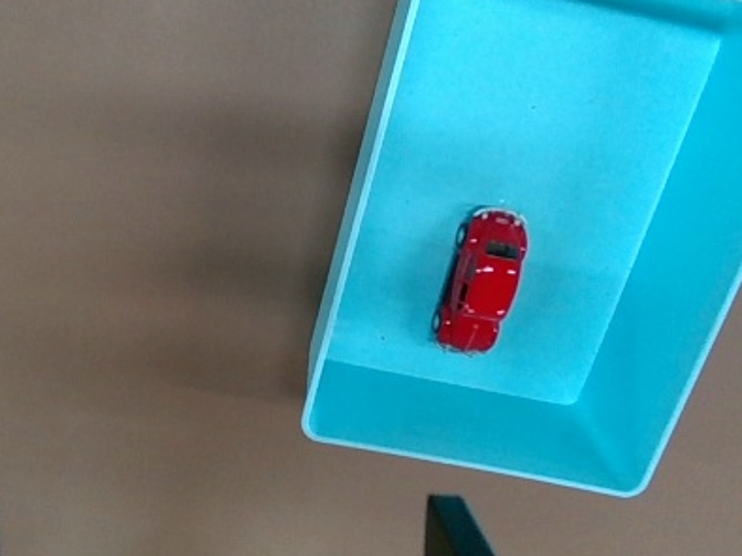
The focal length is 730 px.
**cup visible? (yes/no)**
No

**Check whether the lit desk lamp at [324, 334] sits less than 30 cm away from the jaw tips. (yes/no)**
I don't see a lit desk lamp.

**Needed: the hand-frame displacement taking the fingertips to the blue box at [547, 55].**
20.6 cm to the right, then 15.2 cm up, then 35.1 cm forward

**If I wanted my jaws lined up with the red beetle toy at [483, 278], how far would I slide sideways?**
16.5 cm to the right

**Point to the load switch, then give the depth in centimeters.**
I can't spot any load switch.

